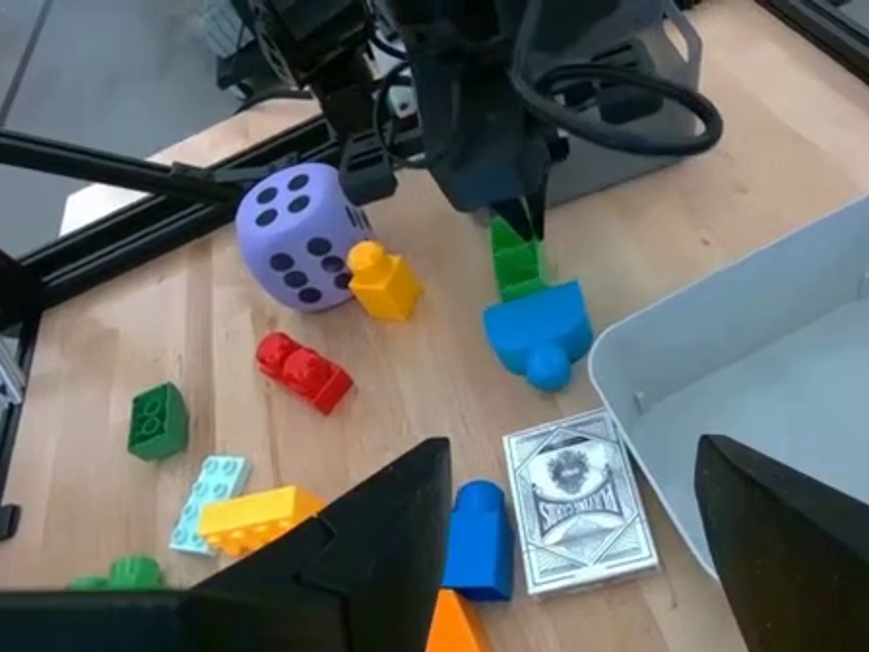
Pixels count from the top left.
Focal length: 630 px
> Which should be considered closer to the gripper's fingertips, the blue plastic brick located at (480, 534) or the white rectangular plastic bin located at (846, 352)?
the blue plastic brick
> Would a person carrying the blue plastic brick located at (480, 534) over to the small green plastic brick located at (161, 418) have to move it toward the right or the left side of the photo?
left
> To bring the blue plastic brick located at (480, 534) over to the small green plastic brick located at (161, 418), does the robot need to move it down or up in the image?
up
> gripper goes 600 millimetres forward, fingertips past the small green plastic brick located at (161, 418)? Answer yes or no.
yes
